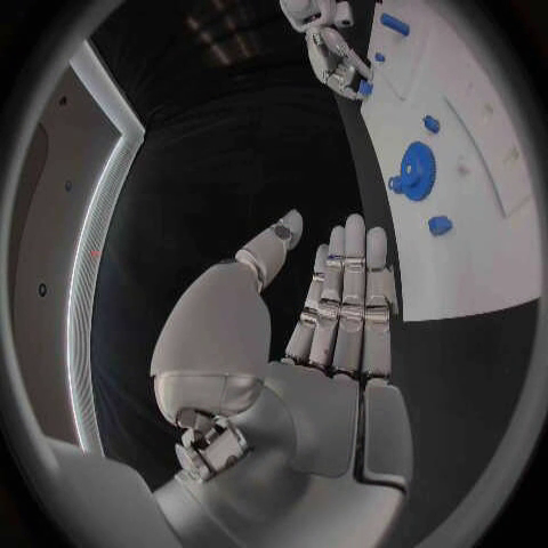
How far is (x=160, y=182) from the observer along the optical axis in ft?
2.495

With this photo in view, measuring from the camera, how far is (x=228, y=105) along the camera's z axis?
0.850m

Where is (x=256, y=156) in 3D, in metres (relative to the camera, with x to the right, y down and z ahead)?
(-0.110, -0.509, 0.742)

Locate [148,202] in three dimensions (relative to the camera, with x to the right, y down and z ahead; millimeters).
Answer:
(-787, -355, 720)

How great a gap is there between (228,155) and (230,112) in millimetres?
389

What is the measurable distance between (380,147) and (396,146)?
56 millimetres

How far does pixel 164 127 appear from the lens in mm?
910

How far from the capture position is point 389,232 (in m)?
0.230

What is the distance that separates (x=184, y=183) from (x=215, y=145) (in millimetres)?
269

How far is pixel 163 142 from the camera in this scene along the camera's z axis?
0.862 meters

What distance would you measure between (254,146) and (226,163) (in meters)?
0.173

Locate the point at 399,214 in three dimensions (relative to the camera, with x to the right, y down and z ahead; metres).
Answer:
(0.187, -0.074, 0.186)

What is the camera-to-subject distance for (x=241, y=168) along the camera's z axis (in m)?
0.734

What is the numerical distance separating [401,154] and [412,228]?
0.094 metres

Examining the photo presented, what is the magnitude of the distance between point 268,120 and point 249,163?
1.070 ft

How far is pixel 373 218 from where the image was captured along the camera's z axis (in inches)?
11.31

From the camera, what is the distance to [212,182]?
0.730 m

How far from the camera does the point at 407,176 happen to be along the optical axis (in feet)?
0.450
